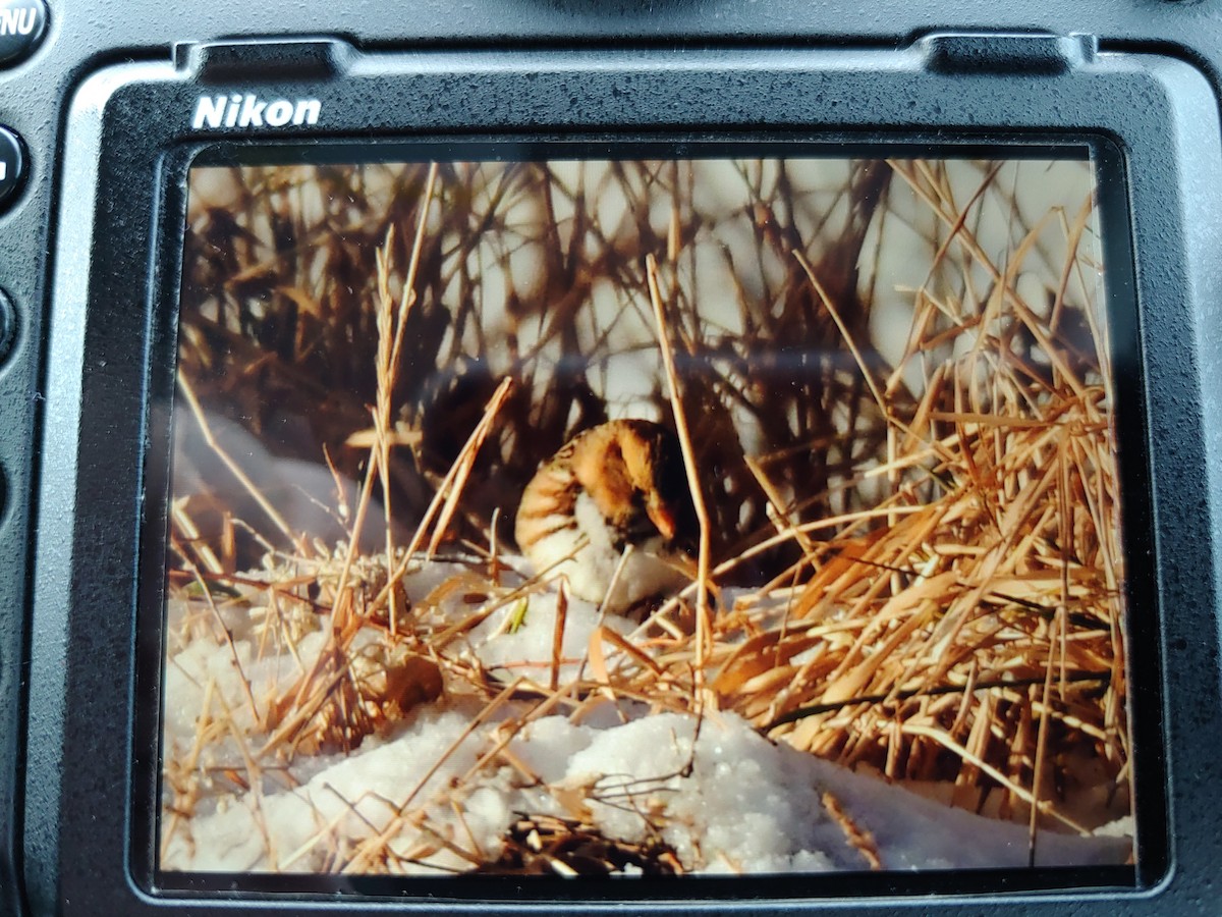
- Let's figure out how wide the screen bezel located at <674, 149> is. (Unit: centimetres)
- Looks like 7.0cm.
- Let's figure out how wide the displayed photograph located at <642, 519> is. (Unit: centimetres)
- Looks like 6.6cm.
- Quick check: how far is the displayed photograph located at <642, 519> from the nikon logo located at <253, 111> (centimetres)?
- It comes to 4.0cm.
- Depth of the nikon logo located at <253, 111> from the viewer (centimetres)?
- 8.5cm, roughly.
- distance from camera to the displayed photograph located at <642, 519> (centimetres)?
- Around 8.4cm.
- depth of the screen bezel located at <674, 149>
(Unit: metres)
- Roughly 0.084m.
